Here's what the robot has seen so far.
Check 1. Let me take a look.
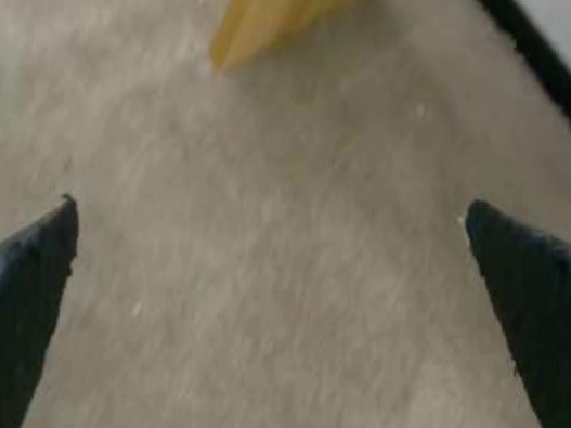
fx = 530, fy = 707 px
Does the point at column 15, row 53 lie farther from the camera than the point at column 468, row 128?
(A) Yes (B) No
(B) No

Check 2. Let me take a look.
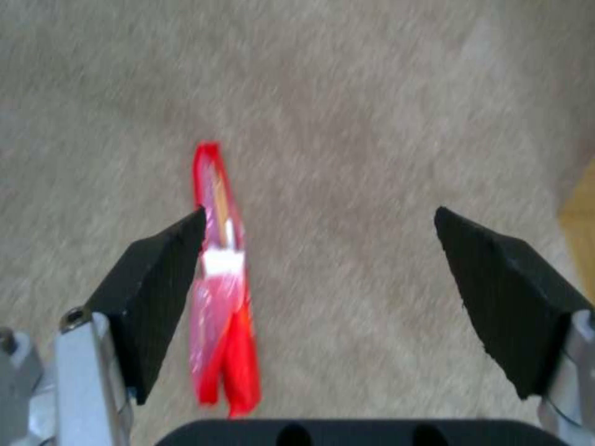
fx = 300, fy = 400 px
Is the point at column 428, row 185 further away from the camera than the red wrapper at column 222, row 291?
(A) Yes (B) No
(A) Yes

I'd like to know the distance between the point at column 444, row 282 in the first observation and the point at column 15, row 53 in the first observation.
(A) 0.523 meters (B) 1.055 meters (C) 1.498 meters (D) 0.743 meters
(A) 0.523 meters

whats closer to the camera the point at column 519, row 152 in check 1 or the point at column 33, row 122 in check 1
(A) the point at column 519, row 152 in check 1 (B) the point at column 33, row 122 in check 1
(B) the point at column 33, row 122 in check 1

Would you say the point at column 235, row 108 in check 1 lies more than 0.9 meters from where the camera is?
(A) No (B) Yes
(A) No

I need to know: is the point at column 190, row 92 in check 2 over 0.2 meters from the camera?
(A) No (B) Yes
(B) Yes

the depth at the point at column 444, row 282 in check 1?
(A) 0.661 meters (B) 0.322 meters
(A) 0.661 meters

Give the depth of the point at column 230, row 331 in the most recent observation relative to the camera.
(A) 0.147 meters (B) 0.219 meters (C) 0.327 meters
(C) 0.327 meters

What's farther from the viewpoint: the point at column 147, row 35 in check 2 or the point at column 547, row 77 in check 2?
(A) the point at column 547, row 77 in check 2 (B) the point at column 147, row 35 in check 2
(A) the point at column 547, row 77 in check 2

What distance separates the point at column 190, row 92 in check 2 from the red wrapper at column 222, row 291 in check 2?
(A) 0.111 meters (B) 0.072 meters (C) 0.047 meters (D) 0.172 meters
(D) 0.172 meters

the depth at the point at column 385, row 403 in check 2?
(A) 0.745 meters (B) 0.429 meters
(B) 0.429 meters

